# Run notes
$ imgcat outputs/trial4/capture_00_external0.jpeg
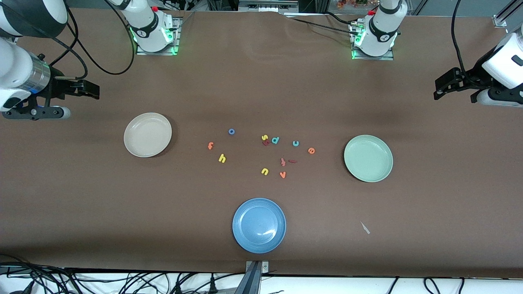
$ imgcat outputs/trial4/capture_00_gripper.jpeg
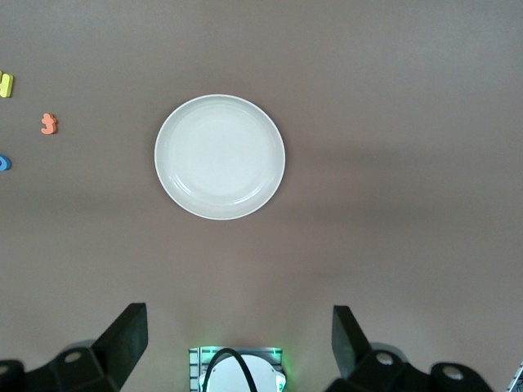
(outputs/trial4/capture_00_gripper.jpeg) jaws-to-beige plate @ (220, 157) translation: left: 54 millimeters, then up: 83 millimeters, then forward: 350 millimeters
